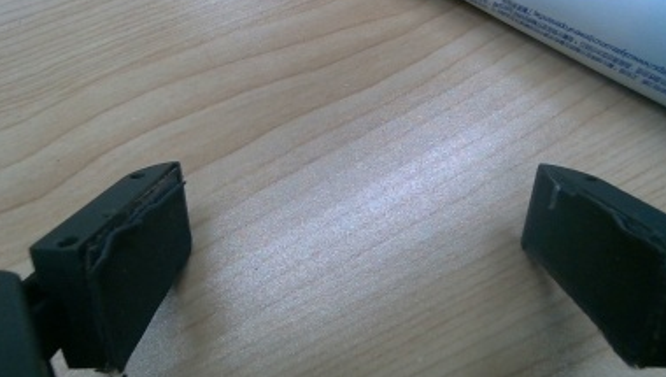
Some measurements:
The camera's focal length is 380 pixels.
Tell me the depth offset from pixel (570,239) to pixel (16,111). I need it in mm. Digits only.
38

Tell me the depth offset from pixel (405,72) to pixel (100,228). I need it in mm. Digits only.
-64

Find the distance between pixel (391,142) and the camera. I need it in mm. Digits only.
115

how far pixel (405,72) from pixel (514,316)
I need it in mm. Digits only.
80

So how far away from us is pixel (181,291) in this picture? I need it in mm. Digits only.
97

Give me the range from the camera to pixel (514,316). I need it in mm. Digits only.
97

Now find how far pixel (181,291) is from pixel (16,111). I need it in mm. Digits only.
80

